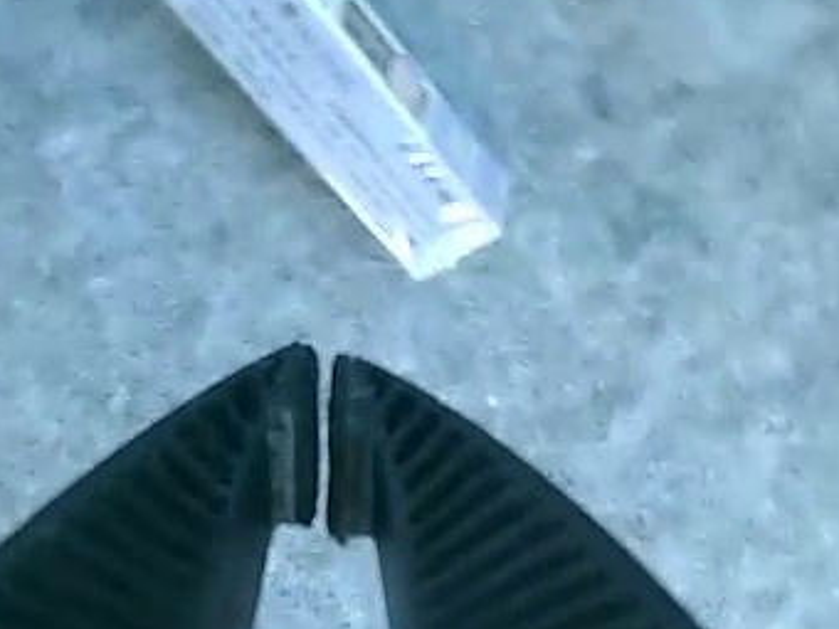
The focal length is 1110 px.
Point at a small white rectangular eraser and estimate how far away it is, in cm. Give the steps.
Pixel: (322, 94)
Edge pixels: (271, 121), (383, 24)
Apparent size = sqrt((383 - 271)^2 + (121 - 24)^2) = 148 px
Actual size ≈ 2.0 cm
Distance from the camera = focal length * actual size / apparent size = 1110 * 2.0 / 148 = 15.0 cm
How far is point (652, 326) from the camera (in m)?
0.177
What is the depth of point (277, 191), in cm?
16.8
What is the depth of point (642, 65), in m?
0.157
